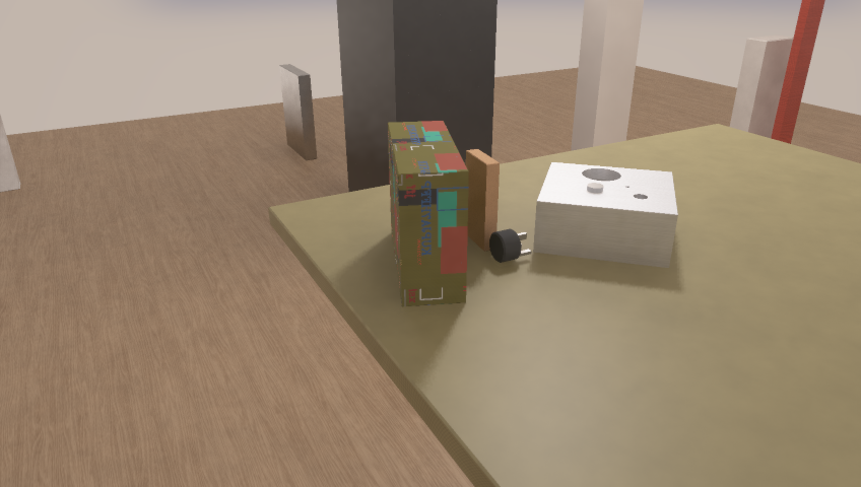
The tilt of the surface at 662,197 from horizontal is 0 degrees.
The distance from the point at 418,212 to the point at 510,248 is 16.6 cm.
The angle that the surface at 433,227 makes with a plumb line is 0 degrees.
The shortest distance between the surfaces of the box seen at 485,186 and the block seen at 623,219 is 4.7 cm.
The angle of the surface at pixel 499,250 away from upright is 1 degree.
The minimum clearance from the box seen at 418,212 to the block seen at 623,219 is 10.5 cm.
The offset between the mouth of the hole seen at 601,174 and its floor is 1.6 cm.
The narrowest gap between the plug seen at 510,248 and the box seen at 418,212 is 4.7 cm.
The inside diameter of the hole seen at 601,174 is 5.2 cm.
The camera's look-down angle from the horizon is 25 degrees.
